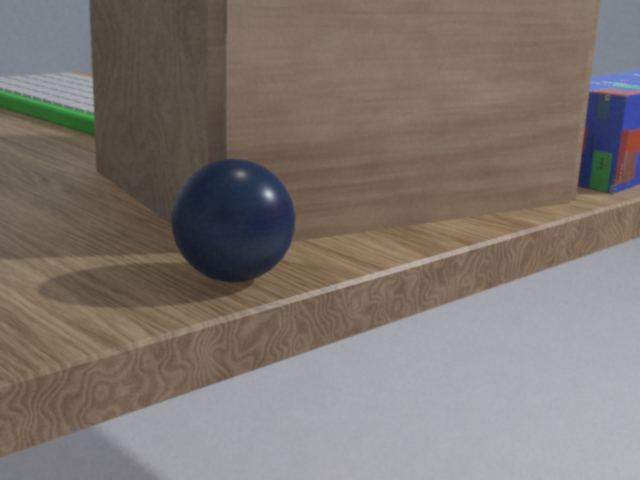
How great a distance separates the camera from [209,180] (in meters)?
0.388

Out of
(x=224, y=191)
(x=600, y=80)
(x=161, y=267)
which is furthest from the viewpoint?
(x=600, y=80)

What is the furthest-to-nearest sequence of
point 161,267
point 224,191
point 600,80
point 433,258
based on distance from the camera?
point 600,80
point 433,258
point 161,267
point 224,191

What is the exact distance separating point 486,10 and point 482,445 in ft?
4.244

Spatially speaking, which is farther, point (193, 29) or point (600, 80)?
point (600, 80)

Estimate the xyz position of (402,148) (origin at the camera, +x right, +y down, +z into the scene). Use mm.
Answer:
(46, -51, 495)

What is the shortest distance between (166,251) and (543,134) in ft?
0.806

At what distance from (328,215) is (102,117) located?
0.193 meters

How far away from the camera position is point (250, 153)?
448mm

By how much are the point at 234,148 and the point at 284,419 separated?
1.351 metres

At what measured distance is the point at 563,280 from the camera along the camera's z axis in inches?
101.08

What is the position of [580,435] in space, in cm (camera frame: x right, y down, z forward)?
(50.3, 37.7, 171.5)

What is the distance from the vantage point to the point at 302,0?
0.439 meters

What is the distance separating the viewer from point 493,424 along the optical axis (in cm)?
174.4

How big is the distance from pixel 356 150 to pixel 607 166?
8.34 inches

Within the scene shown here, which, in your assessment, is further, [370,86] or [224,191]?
[370,86]

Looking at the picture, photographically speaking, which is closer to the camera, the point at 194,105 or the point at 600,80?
the point at 194,105

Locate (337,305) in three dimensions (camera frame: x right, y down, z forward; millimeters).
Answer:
(8, 31, 417)

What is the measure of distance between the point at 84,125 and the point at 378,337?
1469 millimetres

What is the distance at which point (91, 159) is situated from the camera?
0.649m

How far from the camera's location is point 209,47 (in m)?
0.425

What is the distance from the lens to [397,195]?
0.503 m

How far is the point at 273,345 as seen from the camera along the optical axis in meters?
0.395
